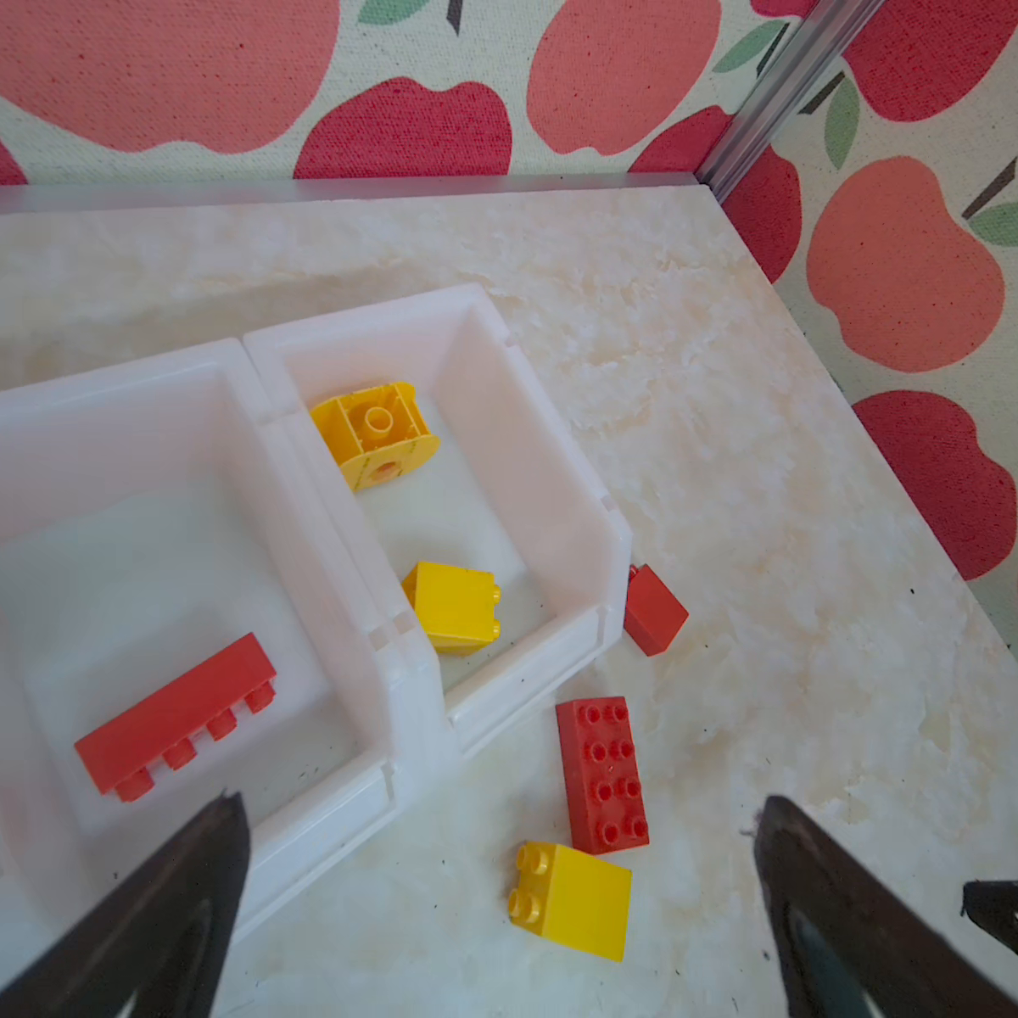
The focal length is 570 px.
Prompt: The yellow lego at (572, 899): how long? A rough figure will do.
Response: close to 2 in

